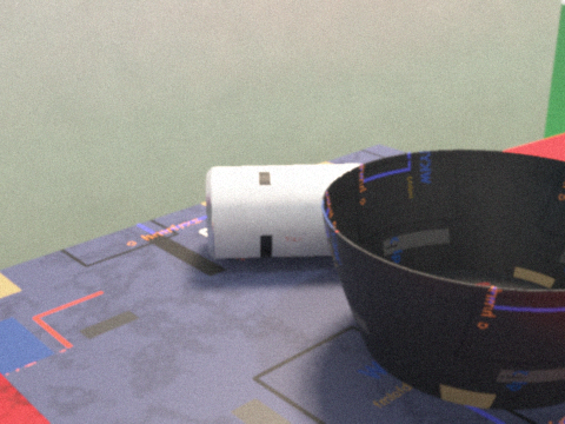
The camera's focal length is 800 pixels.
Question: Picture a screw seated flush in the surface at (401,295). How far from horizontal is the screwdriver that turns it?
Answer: 14 deg.

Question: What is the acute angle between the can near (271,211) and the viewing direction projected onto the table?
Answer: 87 deg.

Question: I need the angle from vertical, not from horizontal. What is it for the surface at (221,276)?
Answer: 90 deg.

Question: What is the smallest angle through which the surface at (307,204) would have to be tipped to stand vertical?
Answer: 31 deg.

